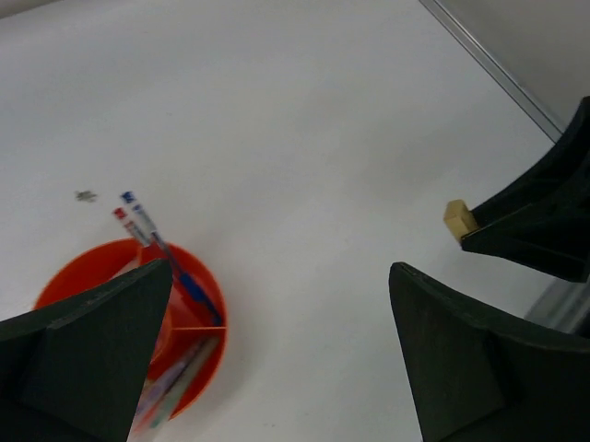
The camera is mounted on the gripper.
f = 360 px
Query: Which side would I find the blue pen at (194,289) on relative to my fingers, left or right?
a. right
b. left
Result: b
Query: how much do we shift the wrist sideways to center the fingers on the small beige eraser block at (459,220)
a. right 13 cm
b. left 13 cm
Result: a
